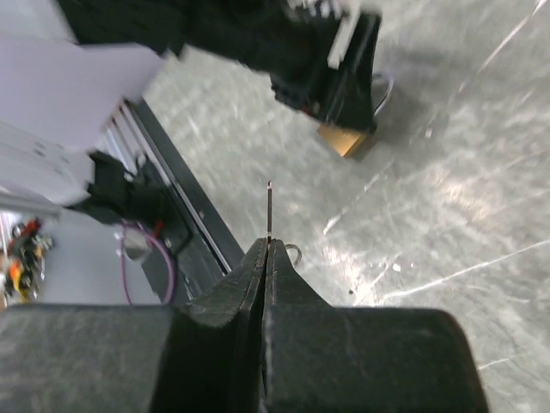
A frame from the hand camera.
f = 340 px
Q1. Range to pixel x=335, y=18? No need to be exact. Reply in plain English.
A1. Depth: 11 inches.

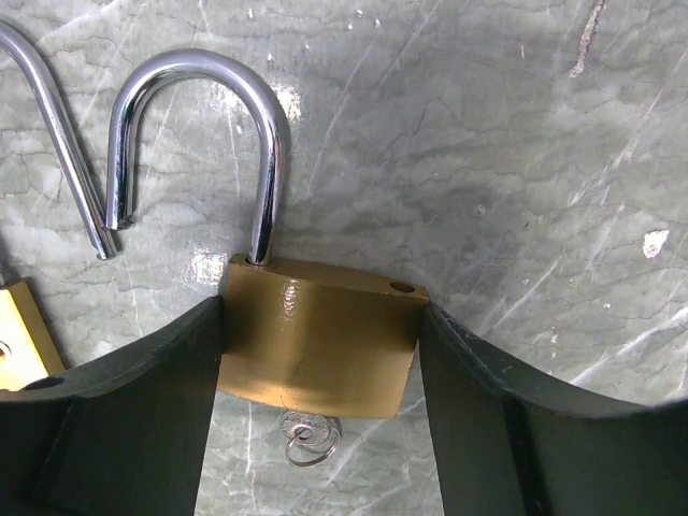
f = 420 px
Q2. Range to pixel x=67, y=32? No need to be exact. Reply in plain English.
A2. Depth: 5 inches.

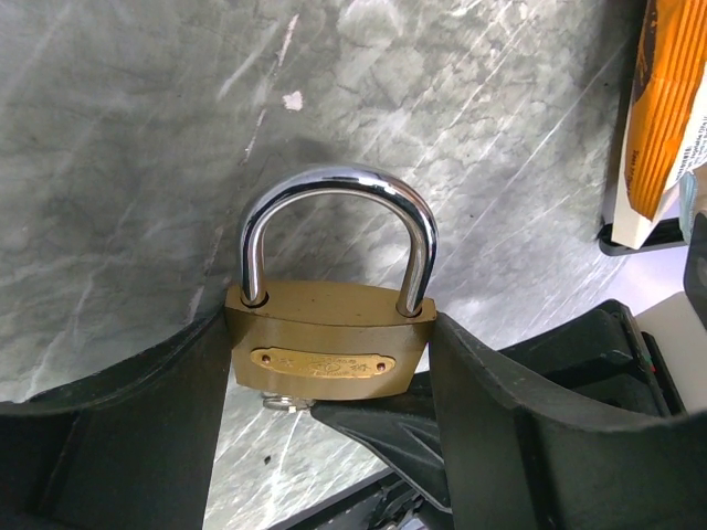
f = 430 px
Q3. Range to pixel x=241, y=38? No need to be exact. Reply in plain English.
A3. Depth: 4 inches.

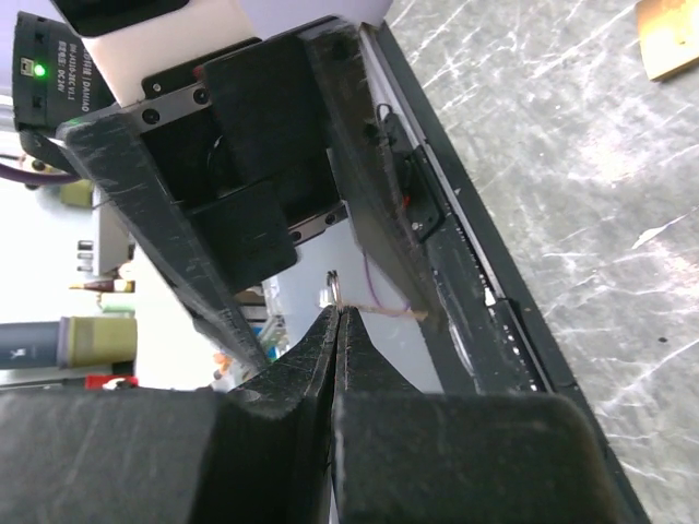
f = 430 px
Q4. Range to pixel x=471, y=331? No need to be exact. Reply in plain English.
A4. Depth: 19 inches.

